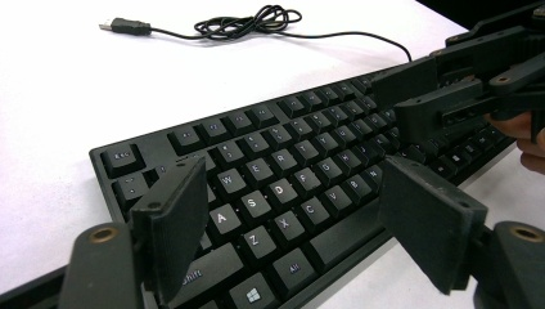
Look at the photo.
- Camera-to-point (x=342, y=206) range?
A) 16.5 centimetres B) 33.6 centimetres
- A
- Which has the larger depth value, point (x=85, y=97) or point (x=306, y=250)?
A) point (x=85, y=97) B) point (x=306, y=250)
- A
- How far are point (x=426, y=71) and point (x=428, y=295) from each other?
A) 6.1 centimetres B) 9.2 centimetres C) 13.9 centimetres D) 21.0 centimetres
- C
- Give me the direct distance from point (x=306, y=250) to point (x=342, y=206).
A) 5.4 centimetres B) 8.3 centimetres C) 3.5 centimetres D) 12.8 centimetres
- C
